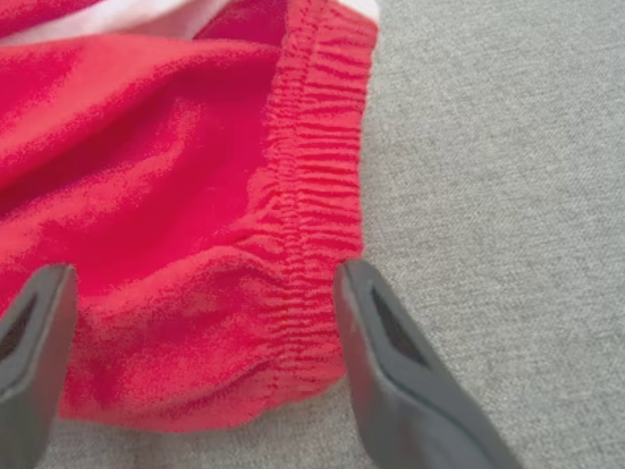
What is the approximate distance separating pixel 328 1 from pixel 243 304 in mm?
67

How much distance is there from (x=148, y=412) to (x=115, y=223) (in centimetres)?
4.0

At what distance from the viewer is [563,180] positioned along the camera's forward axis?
180mm

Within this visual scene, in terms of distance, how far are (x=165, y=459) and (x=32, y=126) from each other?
78 millimetres

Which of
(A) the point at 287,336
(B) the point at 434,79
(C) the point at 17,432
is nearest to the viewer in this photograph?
(C) the point at 17,432

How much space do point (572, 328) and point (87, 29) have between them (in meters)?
0.127

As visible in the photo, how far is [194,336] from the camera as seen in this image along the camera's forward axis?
13.3 centimetres

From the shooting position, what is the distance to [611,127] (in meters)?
0.192

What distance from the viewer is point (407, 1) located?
259mm

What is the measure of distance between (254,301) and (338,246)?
2.2cm

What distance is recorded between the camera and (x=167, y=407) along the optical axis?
0.431 ft

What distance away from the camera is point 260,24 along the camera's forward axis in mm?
151

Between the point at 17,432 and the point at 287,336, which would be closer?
the point at 17,432

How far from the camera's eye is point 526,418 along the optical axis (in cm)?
13.7

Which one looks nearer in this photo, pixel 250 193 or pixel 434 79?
pixel 250 193

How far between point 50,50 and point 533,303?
0.402 ft

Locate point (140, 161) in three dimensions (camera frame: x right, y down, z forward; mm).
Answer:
(-37, -16, 140)

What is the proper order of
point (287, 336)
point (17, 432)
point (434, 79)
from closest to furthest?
1. point (17, 432)
2. point (287, 336)
3. point (434, 79)

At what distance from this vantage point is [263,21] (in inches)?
5.92

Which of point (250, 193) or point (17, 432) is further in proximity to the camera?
point (250, 193)

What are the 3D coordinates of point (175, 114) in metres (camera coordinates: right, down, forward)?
(-0.030, -0.027, 0.144)

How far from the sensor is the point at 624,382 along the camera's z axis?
5.53 inches

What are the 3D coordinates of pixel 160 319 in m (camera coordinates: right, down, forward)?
(-0.030, 0.017, 0.128)
